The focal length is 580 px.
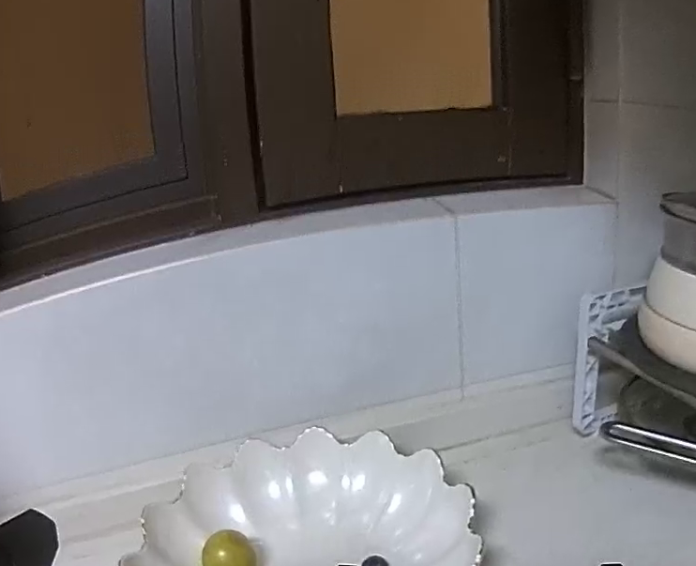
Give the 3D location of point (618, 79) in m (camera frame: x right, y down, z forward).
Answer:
(0.264, -0.228, 0.535)

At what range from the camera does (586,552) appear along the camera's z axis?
0.41 m

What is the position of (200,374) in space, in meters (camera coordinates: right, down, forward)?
(-0.141, 0.080, 0.531)

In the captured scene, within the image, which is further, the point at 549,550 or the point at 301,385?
the point at 301,385

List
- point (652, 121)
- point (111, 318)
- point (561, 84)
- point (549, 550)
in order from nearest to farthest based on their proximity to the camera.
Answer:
point (549, 550)
point (111, 318)
point (652, 121)
point (561, 84)

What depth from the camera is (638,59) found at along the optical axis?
1.710ft

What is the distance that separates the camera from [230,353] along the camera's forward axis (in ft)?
1.74

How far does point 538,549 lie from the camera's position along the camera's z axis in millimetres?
426

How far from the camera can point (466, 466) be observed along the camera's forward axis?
1.830 ft

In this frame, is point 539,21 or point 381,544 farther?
point 539,21

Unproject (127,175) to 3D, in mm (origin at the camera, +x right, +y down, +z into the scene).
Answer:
(-247, -129, 607)

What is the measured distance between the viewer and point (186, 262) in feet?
1.64

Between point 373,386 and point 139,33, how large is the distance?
0.47 meters

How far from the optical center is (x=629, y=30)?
51.3 centimetres

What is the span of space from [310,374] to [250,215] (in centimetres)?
16.7

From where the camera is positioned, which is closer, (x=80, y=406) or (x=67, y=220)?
(x=80, y=406)

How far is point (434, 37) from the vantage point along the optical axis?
0.57m

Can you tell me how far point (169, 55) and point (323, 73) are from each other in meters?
0.18

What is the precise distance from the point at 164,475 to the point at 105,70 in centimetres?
43.6

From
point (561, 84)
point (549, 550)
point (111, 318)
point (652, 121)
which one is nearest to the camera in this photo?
point (549, 550)

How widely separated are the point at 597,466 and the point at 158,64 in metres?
0.63

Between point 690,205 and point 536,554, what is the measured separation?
0.32 m

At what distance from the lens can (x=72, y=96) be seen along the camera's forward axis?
1.892 ft
